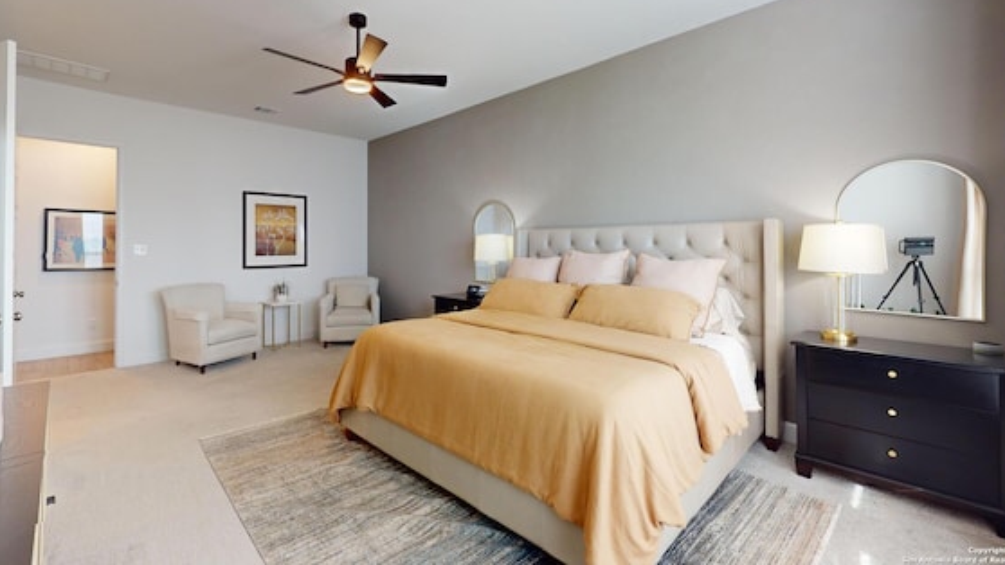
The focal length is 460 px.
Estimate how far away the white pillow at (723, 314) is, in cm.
306.8
